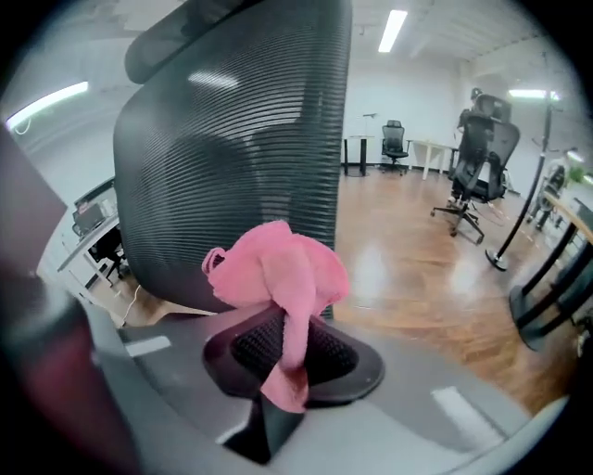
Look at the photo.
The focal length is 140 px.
(1) Does this frame include the cloth? True or false?
Solution: True.
